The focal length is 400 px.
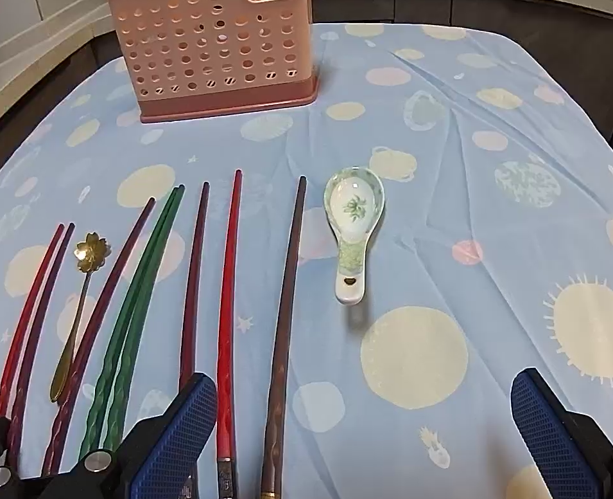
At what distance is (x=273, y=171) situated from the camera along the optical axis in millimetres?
286

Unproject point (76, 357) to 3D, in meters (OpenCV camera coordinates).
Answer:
(-0.136, 0.059, 0.197)

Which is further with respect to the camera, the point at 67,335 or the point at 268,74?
the point at 268,74

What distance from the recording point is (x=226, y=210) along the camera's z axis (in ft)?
0.863

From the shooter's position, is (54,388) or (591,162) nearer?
(54,388)

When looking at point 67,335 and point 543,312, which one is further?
point 67,335

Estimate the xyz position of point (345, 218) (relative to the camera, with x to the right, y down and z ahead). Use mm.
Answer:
(23, -19, 242)

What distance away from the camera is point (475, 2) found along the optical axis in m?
0.648

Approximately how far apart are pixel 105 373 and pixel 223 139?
0.213m

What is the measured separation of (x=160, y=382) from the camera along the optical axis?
185 millimetres

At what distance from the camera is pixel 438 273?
0.680ft

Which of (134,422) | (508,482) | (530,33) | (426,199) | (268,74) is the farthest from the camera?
(530,33)

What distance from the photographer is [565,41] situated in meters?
0.666

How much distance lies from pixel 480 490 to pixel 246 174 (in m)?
0.248

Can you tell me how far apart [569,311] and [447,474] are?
0.369ft

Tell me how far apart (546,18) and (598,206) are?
0.695m

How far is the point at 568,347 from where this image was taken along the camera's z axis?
166mm

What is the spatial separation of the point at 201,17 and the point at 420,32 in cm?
30.6

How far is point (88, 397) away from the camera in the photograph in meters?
0.183

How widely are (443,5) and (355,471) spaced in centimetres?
82.8

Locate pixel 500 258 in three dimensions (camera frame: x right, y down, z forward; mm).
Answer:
(111, 4, 209)

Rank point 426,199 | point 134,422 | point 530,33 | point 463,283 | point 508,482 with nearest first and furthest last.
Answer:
1. point 508,482
2. point 134,422
3. point 463,283
4. point 426,199
5. point 530,33

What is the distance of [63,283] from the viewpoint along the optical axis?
0.242 metres
